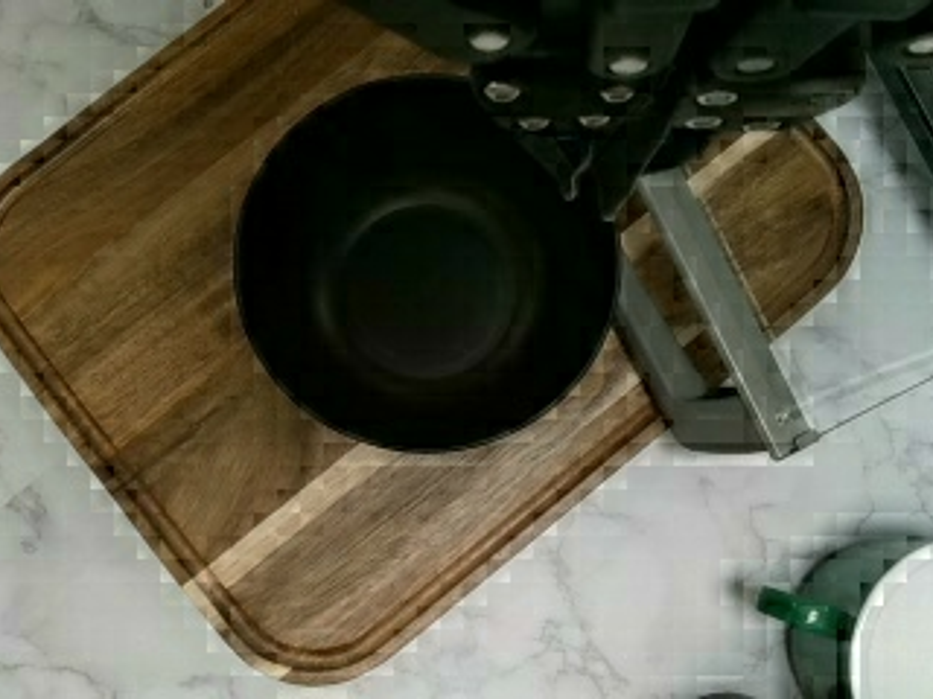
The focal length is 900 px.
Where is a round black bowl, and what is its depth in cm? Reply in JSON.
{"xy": [424, 263], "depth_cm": 44.9}
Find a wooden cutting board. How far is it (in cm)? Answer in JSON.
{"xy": [120, 292], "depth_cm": 45.5}
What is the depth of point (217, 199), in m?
0.46
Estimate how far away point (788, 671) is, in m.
0.44
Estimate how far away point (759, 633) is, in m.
0.45
